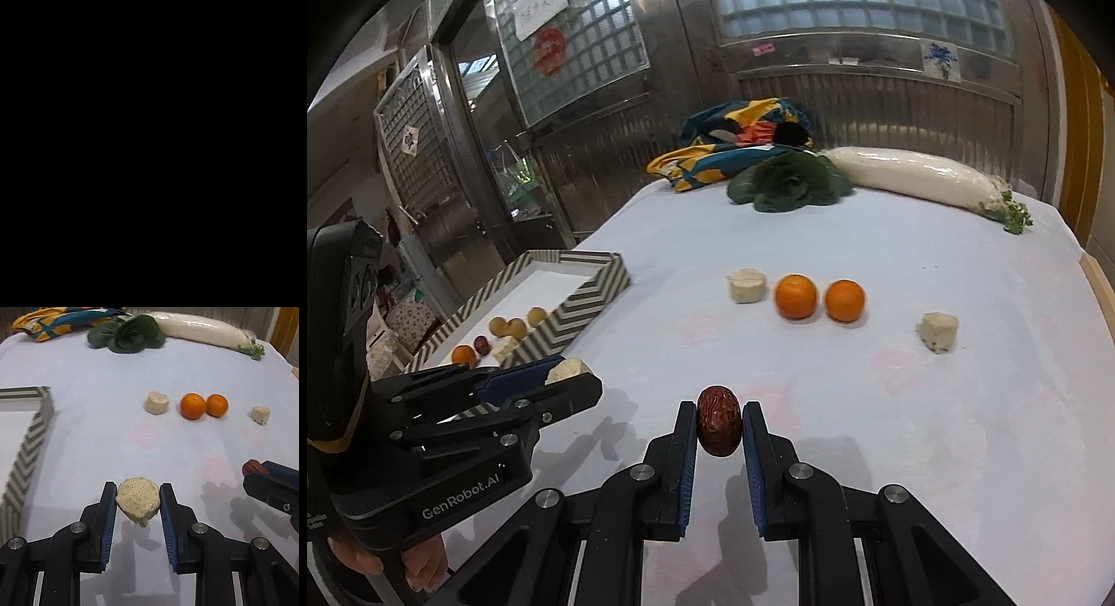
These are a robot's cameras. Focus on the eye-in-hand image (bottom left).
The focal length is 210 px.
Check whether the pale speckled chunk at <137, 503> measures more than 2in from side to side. No.
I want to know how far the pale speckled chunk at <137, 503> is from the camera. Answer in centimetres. About 11cm from the camera.
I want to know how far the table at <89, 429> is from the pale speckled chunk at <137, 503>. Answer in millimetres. Just about 141mm.
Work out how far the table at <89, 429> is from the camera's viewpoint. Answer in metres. Estimated at 0.23m.
